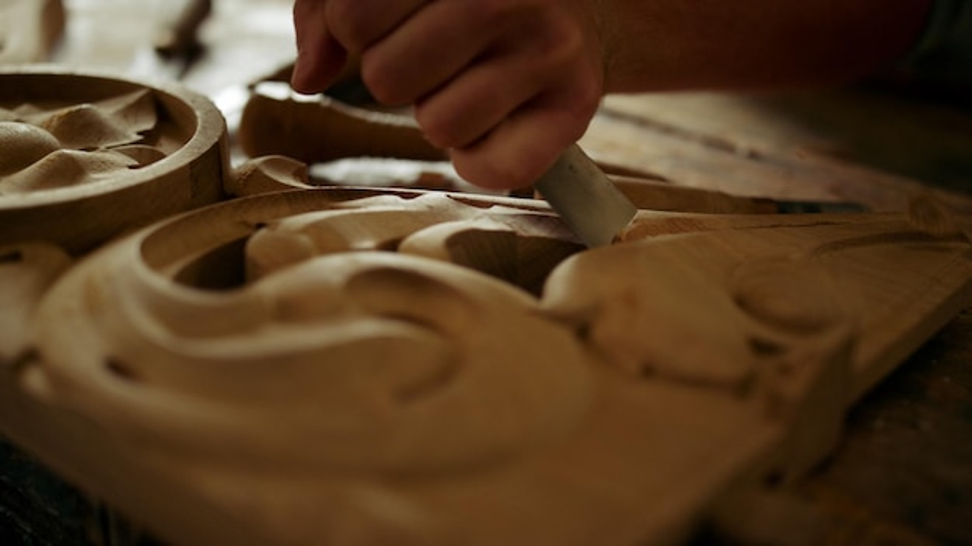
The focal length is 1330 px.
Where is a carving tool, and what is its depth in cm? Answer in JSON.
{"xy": [586, 197], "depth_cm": 42.2}
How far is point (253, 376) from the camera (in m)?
0.334
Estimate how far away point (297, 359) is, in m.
0.334
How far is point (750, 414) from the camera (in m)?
0.350
